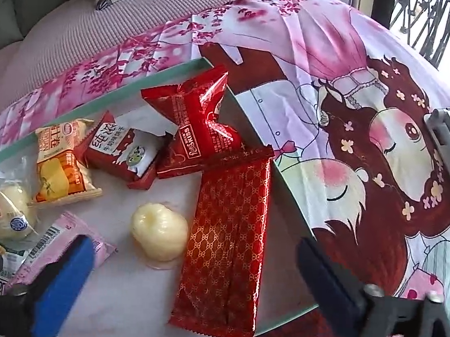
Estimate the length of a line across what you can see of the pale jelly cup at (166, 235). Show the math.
Actual size: about 3.6 cm
Edges: (132, 235), (188, 235)
Size in pixels = 188 - 132 = 56 px
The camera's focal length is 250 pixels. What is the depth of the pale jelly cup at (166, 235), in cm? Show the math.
Depth = focal length * actual size / size in pixels = 250 * 3.6 / 56 = 16.1 cm
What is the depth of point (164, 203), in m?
0.191
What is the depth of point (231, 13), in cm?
33.0
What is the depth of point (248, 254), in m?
0.131
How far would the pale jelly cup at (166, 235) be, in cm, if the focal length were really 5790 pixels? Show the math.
Depth = focal length * actual size / size in pixels = 5790 * 3.6 / 56 = 372.2 cm
